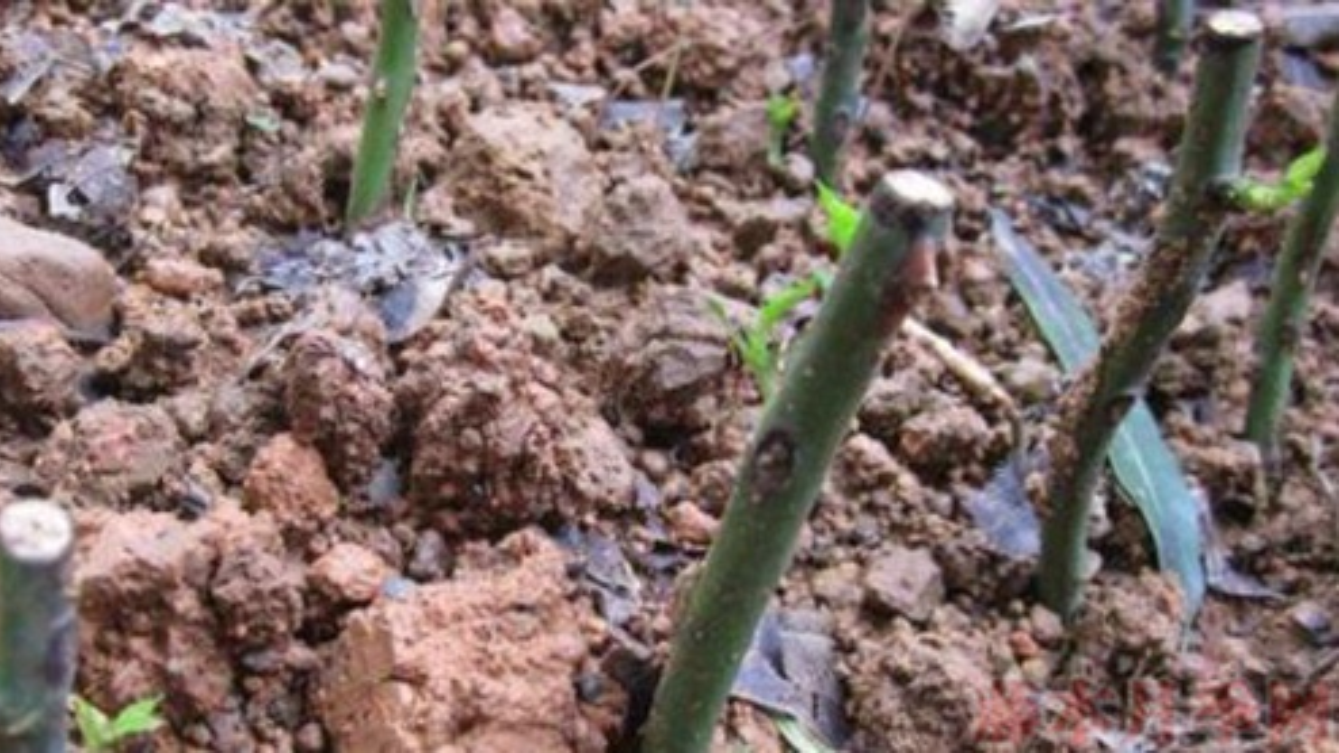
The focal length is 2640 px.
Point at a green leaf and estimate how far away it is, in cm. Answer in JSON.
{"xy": [1137, 429], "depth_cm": 53.0}
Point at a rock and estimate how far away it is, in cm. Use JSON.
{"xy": [505, 434], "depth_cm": 47.3}
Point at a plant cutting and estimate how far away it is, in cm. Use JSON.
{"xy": [1147, 299], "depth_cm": 45.7}
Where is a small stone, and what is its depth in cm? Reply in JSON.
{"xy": [4, 269], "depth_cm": 49.0}
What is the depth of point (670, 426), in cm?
51.3
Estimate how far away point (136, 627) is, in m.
0.439
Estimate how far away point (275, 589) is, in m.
0.446
